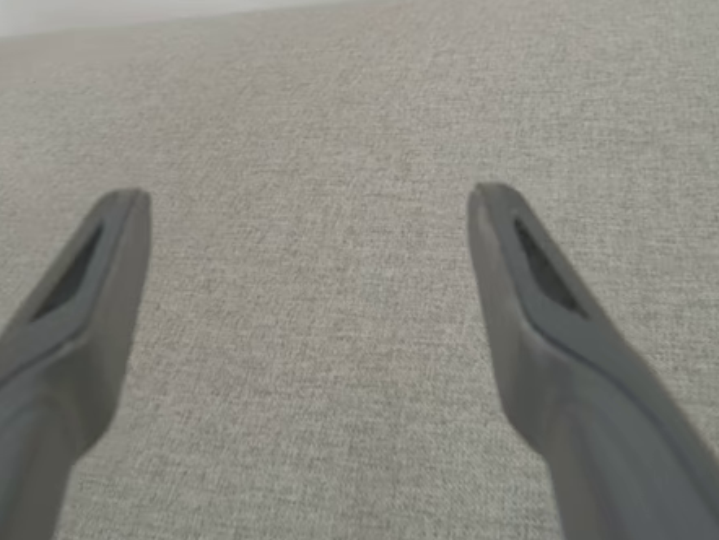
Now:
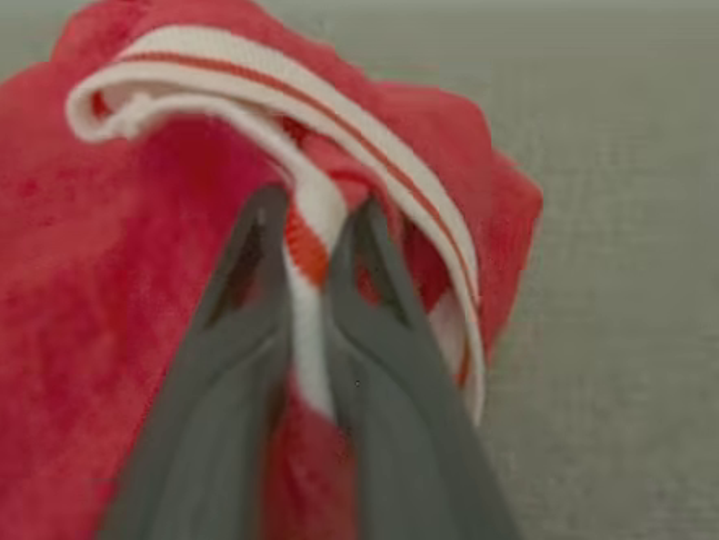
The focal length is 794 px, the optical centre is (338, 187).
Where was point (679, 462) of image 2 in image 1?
out of view
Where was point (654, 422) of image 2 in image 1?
out of view
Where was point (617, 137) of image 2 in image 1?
out of view
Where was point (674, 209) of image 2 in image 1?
out of view
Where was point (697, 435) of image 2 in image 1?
out of view
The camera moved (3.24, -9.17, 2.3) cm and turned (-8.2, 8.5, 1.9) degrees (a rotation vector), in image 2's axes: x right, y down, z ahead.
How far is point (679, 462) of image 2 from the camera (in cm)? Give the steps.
In image 1: out of view, so can't triangulate
Estimated depth ≈ 19.7 cm
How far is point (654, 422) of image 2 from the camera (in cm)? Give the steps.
In image 1: out of view, so can't triangulate
Estimated depth ≈ 20.5 cm
